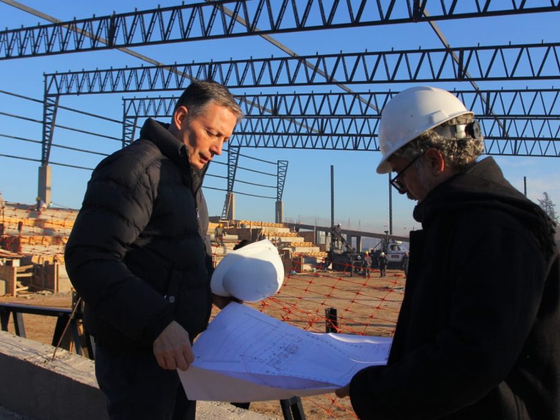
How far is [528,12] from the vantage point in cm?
1136

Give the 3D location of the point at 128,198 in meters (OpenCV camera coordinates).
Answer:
(-0.52, -0.04, 1.80)

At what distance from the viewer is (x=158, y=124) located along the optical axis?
6.80ft

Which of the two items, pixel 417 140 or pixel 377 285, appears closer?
pixel 417 140

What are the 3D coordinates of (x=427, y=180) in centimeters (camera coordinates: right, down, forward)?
(40, -8, 145)

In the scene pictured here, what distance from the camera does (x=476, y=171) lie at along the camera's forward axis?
4.44ft

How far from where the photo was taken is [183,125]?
215 cm

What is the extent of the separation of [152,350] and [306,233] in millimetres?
37454

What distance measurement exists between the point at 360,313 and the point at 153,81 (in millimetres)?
15382

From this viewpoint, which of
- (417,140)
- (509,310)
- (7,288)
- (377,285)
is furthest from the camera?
(377,285)

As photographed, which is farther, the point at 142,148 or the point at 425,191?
the point at 142,148

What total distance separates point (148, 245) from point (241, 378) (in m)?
0.64

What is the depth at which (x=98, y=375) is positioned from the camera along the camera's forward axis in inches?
78.9

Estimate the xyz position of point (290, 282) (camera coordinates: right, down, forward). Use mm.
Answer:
(399, 2898, 20886)

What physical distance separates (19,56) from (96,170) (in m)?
20.4

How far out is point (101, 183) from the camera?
182cm

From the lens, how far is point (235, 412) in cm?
274

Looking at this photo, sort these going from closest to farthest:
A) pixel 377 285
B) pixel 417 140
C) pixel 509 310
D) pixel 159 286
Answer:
pixel 509 310 → pixel 417 140 → pixel 159 286 → pixel 377 285

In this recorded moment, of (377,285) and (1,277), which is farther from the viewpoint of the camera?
(377,285)

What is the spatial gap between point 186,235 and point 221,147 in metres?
0.46

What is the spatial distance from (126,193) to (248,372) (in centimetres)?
74

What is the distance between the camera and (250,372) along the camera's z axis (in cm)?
154

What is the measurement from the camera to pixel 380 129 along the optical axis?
5.15 feet
